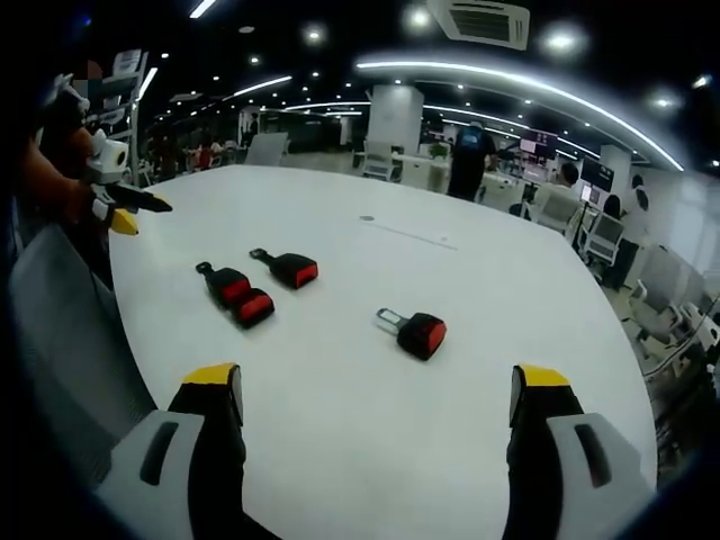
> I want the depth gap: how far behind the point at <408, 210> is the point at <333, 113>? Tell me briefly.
Something like 4.614 m.
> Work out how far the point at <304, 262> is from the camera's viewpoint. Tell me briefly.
0.352 m or so.
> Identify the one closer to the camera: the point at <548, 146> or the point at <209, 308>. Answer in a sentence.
It looks like the point at <209, 308> is nearer.
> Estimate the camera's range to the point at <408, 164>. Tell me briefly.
Looks like 3.084 m.
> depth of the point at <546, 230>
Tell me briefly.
0.845 m.
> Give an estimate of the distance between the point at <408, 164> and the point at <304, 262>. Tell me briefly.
~3.141 m
